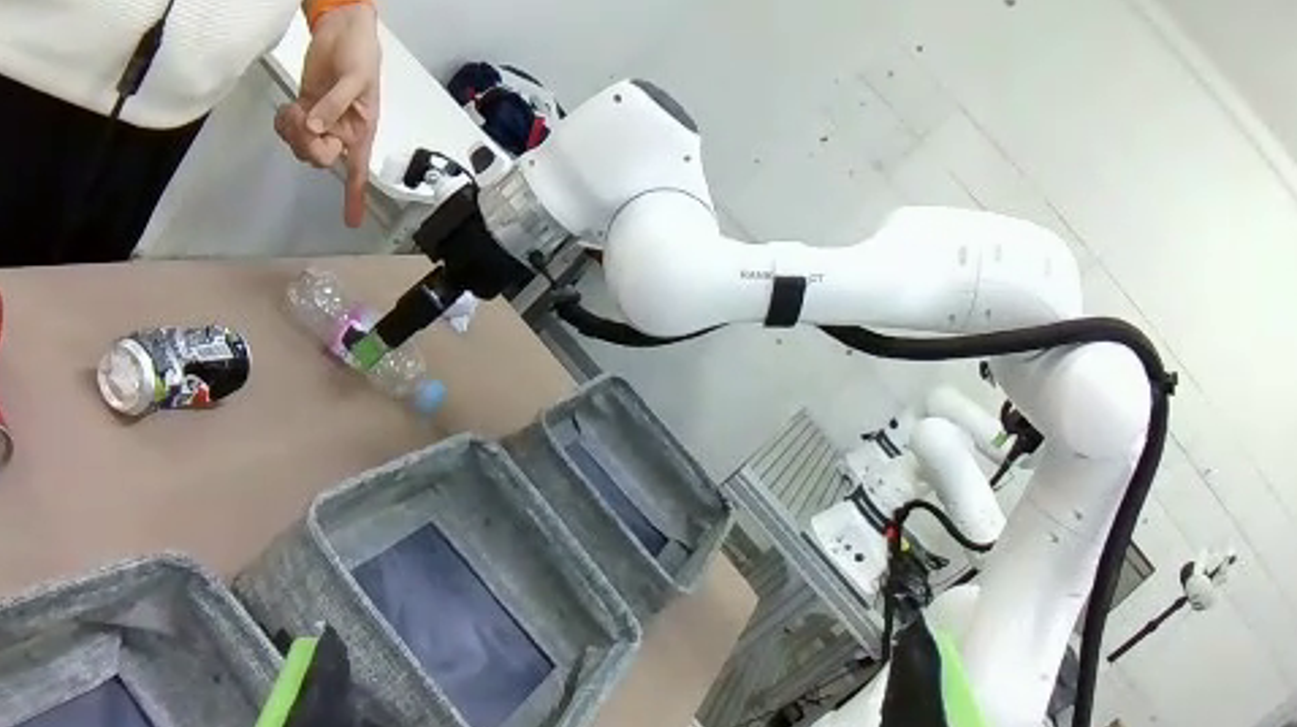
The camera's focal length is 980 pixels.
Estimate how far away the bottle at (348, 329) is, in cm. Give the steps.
Physical span: about 18.0 cm
Opposite edges: (294, 279), (434, 409)
Span in the image = sqrt((434 - 294)^2 + (409 - 279)^2) = 191 px
Depth = focal length * physical span / span in the image = 980 * 18.0 / 191 = 92.4 cm
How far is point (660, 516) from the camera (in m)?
1.136
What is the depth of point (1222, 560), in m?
2.679
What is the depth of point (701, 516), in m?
1.134
